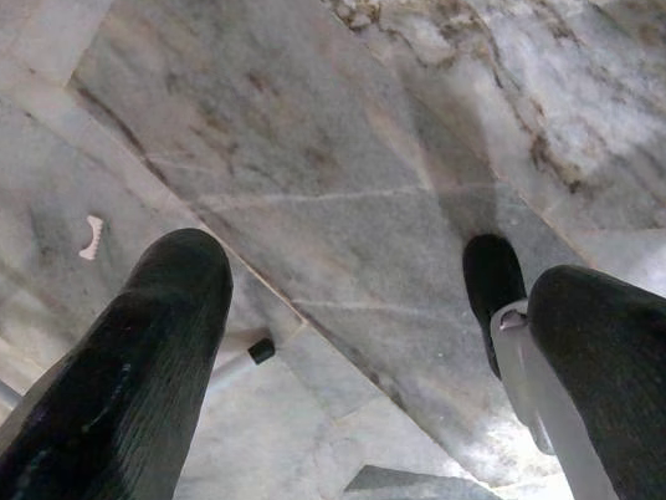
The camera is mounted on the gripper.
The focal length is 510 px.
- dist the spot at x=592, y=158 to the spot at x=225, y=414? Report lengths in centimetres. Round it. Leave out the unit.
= 61
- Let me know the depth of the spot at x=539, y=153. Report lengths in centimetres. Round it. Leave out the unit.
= 61
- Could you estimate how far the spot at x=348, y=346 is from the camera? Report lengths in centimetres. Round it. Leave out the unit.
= 69
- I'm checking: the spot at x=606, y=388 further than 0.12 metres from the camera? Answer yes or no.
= No
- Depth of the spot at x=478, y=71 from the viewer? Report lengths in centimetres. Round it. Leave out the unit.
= 61
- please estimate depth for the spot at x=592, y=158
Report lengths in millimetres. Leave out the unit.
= 606
